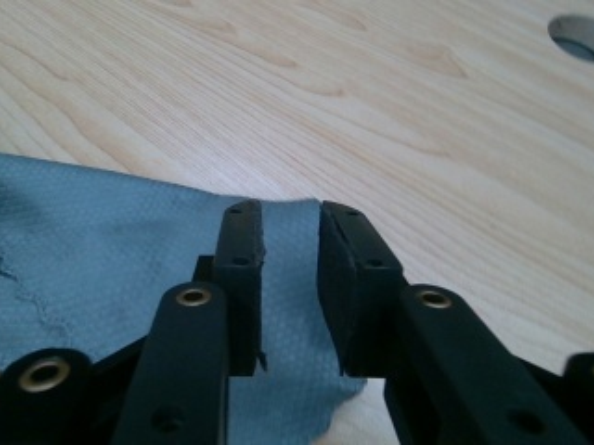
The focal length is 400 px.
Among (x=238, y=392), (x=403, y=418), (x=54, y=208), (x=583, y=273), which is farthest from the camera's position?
(x=583, y=273)

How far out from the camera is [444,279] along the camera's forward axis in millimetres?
180

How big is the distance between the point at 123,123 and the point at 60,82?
0.048 meters

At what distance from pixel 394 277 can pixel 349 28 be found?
0.225m

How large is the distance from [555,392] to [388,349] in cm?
2.6

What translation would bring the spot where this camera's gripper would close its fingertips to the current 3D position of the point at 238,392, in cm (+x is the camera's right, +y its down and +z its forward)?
(-1.5, 4.5, 0.9)

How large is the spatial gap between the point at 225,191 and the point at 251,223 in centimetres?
9.9

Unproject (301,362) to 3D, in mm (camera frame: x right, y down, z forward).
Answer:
(1, 42, 122)

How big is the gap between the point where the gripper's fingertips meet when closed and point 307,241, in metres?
0.028

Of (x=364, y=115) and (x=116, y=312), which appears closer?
(x=116, y=312)

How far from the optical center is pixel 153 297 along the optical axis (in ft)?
0.428

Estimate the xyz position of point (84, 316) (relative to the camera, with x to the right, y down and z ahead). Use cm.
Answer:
(-6.7, 3.0, 12.2)

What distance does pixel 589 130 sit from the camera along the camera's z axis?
23.6 cm

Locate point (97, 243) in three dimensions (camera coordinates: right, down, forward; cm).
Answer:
(-7.3, 0.8, 14.1)

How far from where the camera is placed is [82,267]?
0.132m

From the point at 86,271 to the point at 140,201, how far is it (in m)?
0.040

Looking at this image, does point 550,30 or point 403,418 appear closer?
point 403,418

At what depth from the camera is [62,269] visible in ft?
0.430

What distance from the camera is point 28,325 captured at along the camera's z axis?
0.400ft

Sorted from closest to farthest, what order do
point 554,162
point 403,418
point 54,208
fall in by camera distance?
point 403,418 → point 54,208 → point 554,162

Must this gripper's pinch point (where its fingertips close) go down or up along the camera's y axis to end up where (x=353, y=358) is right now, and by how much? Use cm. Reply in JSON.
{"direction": "down", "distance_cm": 2.0}

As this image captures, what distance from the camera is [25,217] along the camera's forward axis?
0.471 ft

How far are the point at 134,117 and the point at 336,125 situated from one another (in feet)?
0.347

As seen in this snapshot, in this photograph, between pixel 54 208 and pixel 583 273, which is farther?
pixel 583 273

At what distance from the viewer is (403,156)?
0.691ft

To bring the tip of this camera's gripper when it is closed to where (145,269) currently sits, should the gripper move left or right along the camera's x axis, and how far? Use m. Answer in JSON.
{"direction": "left", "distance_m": 0.050}

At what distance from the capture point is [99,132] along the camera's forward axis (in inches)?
7.65
